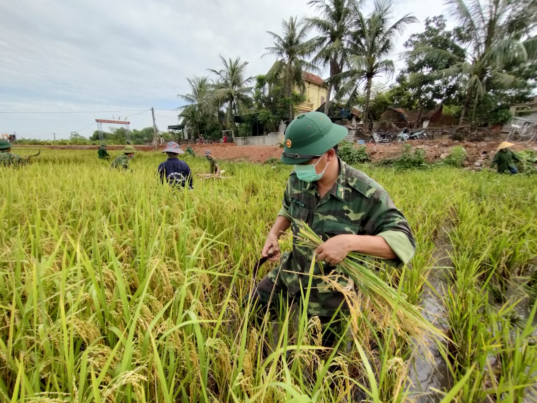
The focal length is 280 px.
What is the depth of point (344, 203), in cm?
125.7
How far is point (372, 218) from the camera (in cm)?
117.8
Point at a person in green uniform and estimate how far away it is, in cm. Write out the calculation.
Location: (330, 220)
Edges: (324, 342), (329, 118)
Apparent span = sqrt((329 - 324)^2 + (342 - 118)^2) = 224 px
Actual span: about 100.2 cm
Depth = focal length * actual span / apparent span = 280 * 100.2 / 224 = 125.2 cm
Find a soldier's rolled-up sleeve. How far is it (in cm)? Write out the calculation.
Location: (389, 226)
Edges: (372, 195), (408, 261)
Apparent span = sqrt((408 - 372)^2 + (261 - 195)^2) = 75 px
Actual span: about 30.1 cm
Depth = focal length * actual span / apparent span = 280 * 30.1 / 75 = 112.4 cm
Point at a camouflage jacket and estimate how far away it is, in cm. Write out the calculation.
Location: (345, 214)
Edges: (282, 203), (408, 225)
Apparent span = sqrt((408 - 282)^2 + (225 - 203)^2) = 128 px
Actual span: about 57.1 cm
Depth = focal length * actual span / apparent span = 280 * 57.1 / 128 = 124.9 cm
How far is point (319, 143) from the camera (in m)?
1.148
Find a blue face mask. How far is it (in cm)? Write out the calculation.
Location: (309, 172)
Edges: (296, 174), (326, 168)
Apparent span = sqrt((326 - 296)^2 + (174 - 168)^2) = 31 px
Actual span: about 13.3 cm
Depth = focal length * actual span / apparent span = 280 * 13.3 / 31 = 120.1 cm
